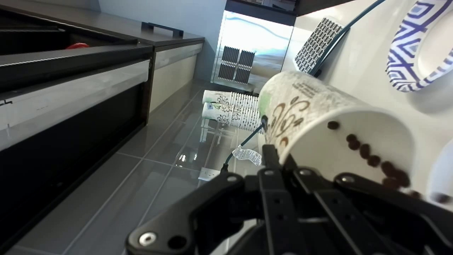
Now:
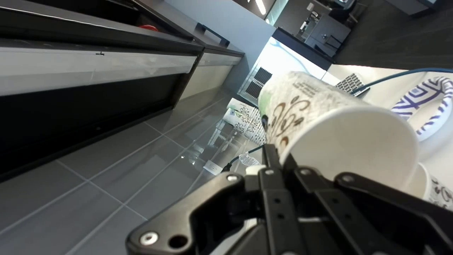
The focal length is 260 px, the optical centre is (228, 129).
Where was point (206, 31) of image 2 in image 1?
[155, 28]
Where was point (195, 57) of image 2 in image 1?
[148, 61]
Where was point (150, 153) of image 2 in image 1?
[134, 186]
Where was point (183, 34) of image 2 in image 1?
[125, 39]
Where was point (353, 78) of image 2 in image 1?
[326, 23]
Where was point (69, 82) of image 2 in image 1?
out of view
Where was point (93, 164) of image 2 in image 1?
[65, 231]
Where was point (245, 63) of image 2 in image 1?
[208, 47]
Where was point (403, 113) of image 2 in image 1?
[408, 43]
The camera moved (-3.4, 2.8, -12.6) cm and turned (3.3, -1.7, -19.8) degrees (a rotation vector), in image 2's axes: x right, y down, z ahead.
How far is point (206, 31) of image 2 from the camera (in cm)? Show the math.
Match in image 1: (155, 28)
Lens distortion: small
With the camera's turn undone = (155, 28) rotated by (-3.3, 1.7, 19.8) degrees = (199, 28)
Shift in x = 199 − 206 = -7 px, too small to triangulate
Depth by eye ≈ 185.6 cm
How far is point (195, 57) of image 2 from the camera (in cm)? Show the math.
Match in image 1: (148, 61)
Lens distortion: small
With the camera's turn undone = (148, 61) rotated by (-3.3, 1.7, 19.8) degrees = (182, 56)
Shift in x = 182 − 195 = -13 px
Pixels from centre = 182 − 228 = -46 px
Depth = (focal length × move right − pixels from centre × move ahead) / shift = (260 × (-3.4) − (-46) × (-12.6)) / (-13) = (-884 − 579.6) / (-13) = -1463.6 / (-13) = 112.6 cm
